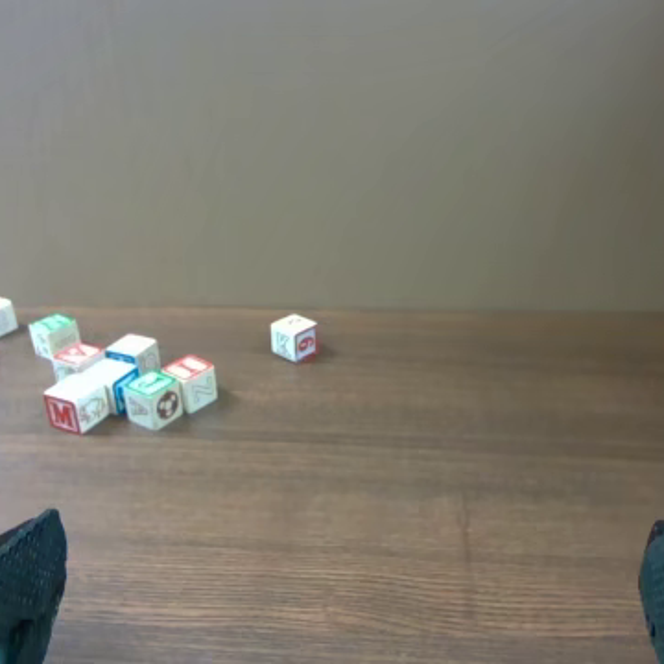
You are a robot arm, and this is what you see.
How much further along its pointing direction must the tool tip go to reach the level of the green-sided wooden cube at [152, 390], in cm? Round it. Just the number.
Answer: 30
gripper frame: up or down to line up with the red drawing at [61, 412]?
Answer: down
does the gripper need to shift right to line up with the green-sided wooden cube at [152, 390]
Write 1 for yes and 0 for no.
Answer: 0
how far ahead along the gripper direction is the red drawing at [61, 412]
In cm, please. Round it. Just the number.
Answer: 29
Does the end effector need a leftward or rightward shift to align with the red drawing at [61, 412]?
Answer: left
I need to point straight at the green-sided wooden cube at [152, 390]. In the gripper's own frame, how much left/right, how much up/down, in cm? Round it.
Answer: 15 left and 15 down
